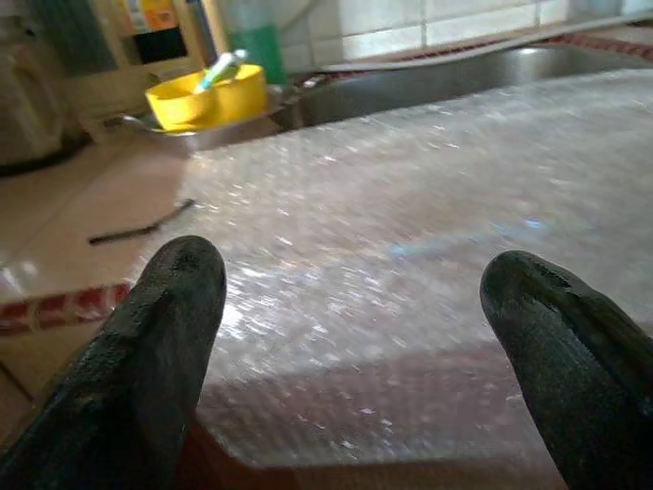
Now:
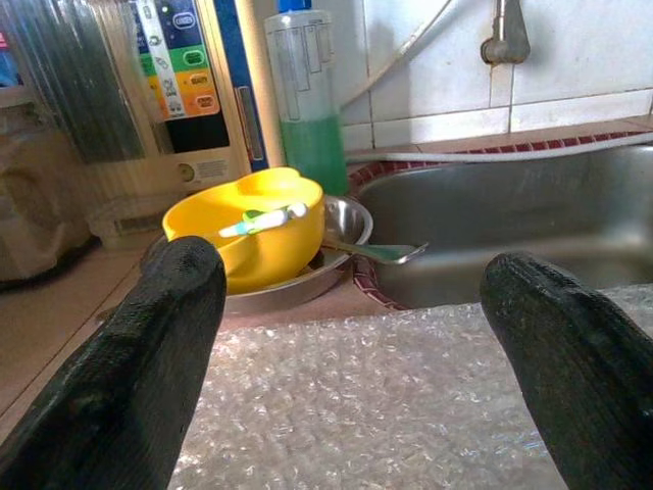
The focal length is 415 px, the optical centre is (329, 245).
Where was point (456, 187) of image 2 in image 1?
[380, 91]
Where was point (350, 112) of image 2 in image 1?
[291, 33]
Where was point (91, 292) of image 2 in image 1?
[92, 164]
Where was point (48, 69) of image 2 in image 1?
out of view
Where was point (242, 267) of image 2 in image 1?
[208, 114]
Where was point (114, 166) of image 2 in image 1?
[93, 77]
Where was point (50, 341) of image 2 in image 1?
[71, 187]
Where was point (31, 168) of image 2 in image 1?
[31, 68]
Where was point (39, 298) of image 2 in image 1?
[51, 172]
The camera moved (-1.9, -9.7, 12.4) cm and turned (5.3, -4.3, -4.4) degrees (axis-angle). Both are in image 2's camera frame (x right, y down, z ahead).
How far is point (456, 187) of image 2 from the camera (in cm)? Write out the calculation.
Match in image 1: (380, 91)
Lens distortion: small
Corrected for the turn = (380, 91) rotated by (-5.3, 4.3, 4.4) degrees = (420, 137)
Shift in y = 137 − 187 = -50 px
Pixels from centre = 137 − 245 = -108 px
Depth = (focal length × move down − pixels from centre × move ahead) ÷ shift = (415 × (-9.7) − (-108) × 12.4) ÷ (-50) = (-4025.5 − (-1339.2)) ÷ (-50) = -2686.3 ÷ (-50) = 53.7 cm
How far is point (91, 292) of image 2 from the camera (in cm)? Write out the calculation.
Match in image 1: (92, 164)
Lens distortion: small
Corrected for the turn = (92, 164) rotated by (-5.3, 4.3, 4.4) degrees = (140, 190)
Shift in y = 190 − 292 = -102 px
Pixels from centre = 190 − 245 = -55 px
Depth = (focal length × move down − pixels from centre × move ahead) ÷ shift = (415 × (-9.7) − (-55) × 12.4) ÷ (-102) = (-4025.5 − (-682)) ÷ (-102) = -3343.5 ÷ (-102) = 32.8 cm
